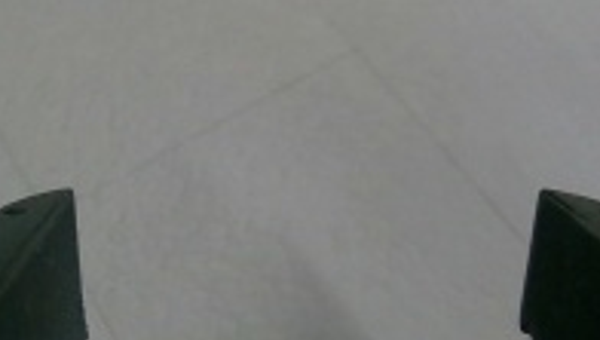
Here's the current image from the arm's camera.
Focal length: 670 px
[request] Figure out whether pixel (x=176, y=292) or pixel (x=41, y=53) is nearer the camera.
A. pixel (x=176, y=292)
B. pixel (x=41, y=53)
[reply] A.
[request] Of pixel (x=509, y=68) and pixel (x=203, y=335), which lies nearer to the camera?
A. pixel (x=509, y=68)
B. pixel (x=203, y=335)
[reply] B.
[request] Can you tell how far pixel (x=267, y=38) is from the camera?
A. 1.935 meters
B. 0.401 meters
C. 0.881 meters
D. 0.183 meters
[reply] D.
